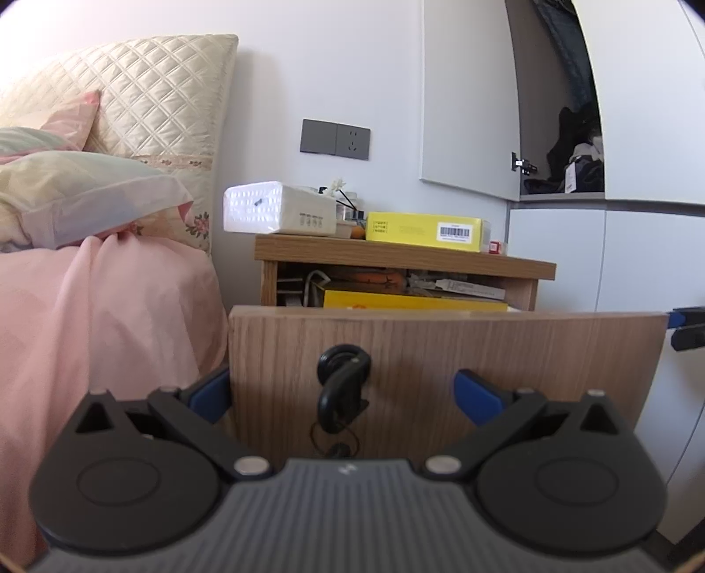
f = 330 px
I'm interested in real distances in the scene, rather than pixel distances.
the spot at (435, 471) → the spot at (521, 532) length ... 23 mm
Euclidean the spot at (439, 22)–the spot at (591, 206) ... 701 mm
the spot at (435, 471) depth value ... 57 mm
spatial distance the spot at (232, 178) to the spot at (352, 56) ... 461 mm
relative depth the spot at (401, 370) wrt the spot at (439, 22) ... -576 mm
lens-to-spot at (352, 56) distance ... 705 mm
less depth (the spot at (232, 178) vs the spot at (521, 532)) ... The spot at (521, 532)
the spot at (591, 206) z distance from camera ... 631 mm
